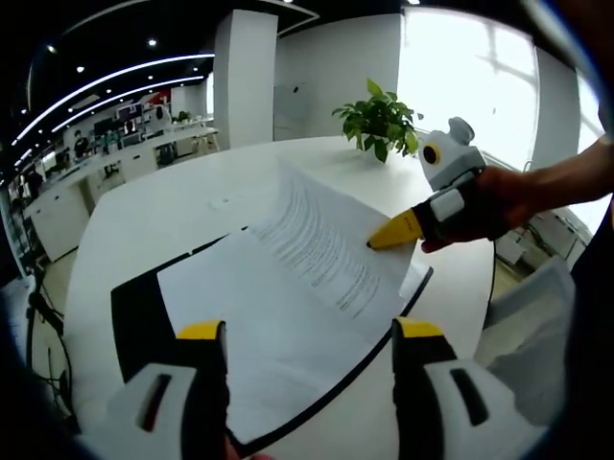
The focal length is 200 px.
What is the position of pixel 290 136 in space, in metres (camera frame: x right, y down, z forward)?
(-0.336, -1.655, 3.290)

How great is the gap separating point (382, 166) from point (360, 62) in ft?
7.491

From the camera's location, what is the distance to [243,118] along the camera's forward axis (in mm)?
2373

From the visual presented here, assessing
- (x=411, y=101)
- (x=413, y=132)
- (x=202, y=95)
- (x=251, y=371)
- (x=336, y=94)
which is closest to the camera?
(x=251, y=371)

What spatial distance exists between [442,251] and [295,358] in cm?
34.9

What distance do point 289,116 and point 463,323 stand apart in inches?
141.72

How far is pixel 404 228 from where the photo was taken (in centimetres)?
16.5

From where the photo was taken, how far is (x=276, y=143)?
1104 millimetres

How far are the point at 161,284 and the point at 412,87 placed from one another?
8.946ft

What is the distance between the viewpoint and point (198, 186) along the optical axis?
561 millimetres

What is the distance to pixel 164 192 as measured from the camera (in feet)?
1.743

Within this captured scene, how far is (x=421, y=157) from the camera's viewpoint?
21.4cm

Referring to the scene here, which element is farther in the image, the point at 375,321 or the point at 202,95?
the point at 202,95

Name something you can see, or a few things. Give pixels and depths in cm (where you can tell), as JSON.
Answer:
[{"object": "raised page", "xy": [326, 241]}, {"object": "potted plant", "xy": [379, 119], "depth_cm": 72.5}]

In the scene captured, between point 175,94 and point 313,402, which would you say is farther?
point 175,94

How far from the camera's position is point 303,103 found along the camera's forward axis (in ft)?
9.135

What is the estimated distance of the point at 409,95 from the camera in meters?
1.797

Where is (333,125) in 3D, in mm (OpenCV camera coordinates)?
(350, -1528, 2640)
